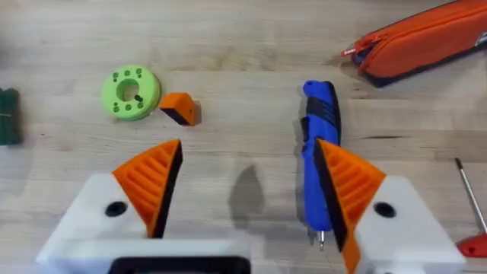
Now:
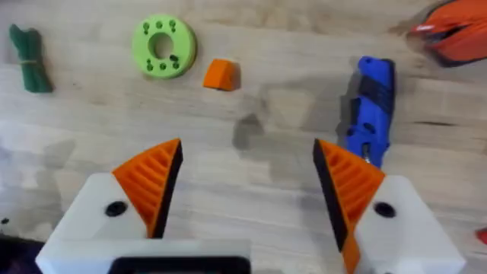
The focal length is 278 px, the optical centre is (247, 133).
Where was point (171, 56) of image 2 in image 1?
[136, 96]
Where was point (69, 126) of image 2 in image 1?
[32, 175]
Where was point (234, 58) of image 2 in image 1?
[194, 97]
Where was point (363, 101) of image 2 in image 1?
[311, 118]
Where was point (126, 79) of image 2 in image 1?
[94, 124]
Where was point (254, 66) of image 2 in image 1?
[213, 102]
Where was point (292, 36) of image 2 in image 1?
[244, 75]
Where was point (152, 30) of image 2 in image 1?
[121, 77]
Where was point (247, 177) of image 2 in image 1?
[212, 210]
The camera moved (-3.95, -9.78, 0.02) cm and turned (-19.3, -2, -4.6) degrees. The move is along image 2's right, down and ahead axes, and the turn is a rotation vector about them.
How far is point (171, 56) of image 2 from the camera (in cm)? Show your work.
Match in image 1: (136, 96)
Lens distortion: small
With the camera's turn undone = (136, 96) rotated by (19.3, 2, 4.6) degrees = (143, -16)
Shift in y = -16 - 56 = -72 px
Pixels from centre = -16 - 133 = -149 px
Depth = (focal length * move down - pixels from centre * move ahead) / shift = (278 * (-9.78) - (-149) * 0.02) / (-72) = (-2718.84 - (-2.98)) / (-72) = -2715.86 / (-72) = 37.7 cm
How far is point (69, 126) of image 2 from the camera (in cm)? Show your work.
Match in image 1: (32, 175)
Lens distortion: small
With the camera's turn undone = (32, 175) rotated by (19.3, 2, 4.6) degrees = (45, 64)
Shift in y = 64 - 126 = -62 px
Pixels from centre = 64 - 133 = -69 px
Depth = (focal length * move down - pixels from centre * move ahead) / shift = (278 * (-9.78) - (-69) * 0.02) / (-62) = (-2718.84 - (-1.38)) / (-62) = -2717.46 / (-62) = 43.8 cm
